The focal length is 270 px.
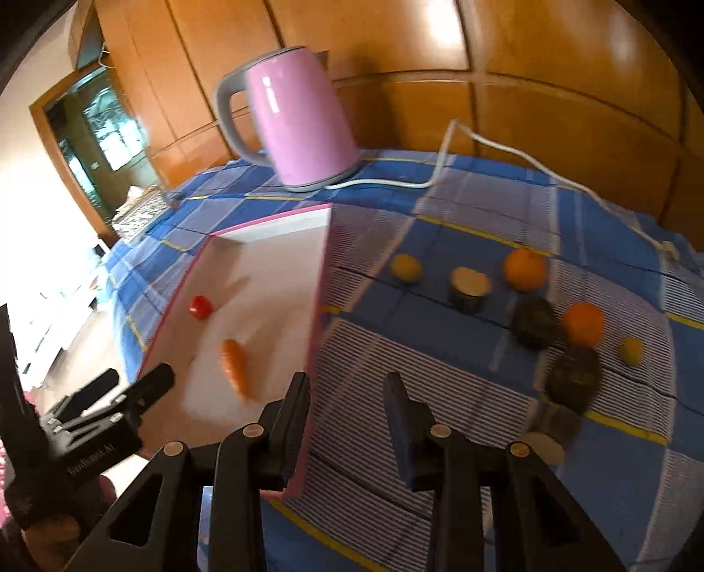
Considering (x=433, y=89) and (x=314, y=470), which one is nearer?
(x=314, y=470)

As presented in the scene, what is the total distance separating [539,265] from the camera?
18.6 cm

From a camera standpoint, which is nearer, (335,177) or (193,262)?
(193,262)

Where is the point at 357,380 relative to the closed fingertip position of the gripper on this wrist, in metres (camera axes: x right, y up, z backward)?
(0.007, -0.016, -0.060)

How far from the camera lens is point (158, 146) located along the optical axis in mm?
904

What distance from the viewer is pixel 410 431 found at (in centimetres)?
7.6

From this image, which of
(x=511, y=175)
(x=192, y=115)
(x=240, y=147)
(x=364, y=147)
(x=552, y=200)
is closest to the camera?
(x=552, y=200)

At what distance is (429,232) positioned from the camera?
10.77 inches

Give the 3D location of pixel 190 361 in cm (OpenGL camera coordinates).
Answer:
(-15.5, -5.4, -23.3)

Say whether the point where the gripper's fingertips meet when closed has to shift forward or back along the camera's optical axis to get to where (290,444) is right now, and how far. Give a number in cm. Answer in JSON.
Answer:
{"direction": "back", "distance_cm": 5.4}

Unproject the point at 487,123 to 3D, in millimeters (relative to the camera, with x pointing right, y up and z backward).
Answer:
(229, 298, -320)

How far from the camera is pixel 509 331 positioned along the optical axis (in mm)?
188

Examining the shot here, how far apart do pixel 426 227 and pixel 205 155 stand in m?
0.939

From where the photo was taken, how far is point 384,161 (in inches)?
16.01

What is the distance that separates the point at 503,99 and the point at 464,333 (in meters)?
0.380

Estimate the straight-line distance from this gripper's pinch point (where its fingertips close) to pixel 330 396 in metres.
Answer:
0.063

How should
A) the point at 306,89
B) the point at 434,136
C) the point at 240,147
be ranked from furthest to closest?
the point at 434,136 > the point at 240,147 > the point at 306,89

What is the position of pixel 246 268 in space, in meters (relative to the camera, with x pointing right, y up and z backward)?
(-0.120, 0.047, -0.304)

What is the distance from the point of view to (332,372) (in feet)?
0.647

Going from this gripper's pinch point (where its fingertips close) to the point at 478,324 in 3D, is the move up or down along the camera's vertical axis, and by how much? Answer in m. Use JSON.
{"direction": "up", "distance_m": 0.023}

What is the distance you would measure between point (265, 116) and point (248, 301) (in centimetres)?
27.9

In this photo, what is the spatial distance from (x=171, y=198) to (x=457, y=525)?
3.227 feet

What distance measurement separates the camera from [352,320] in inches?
8.80

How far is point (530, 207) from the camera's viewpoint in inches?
10.52

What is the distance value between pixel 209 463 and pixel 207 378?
0.174 metres

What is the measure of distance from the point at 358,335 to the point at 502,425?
0.423 ft

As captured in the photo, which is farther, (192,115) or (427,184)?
(192,115)
